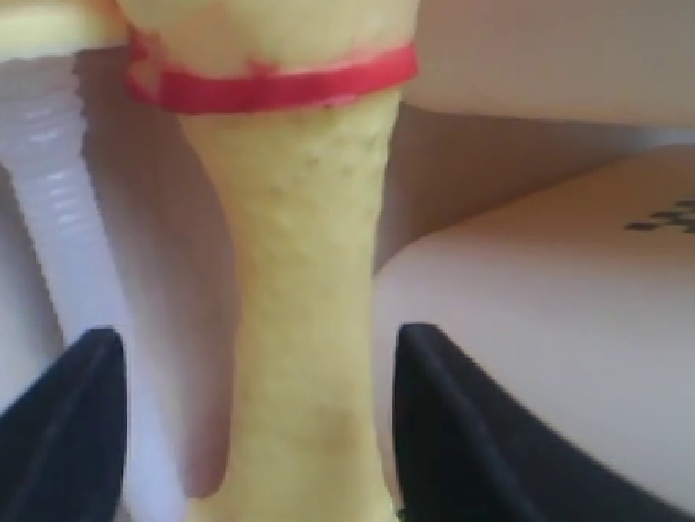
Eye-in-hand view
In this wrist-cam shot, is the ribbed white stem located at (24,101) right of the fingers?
no
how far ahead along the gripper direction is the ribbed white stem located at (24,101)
Looks like 18mm.
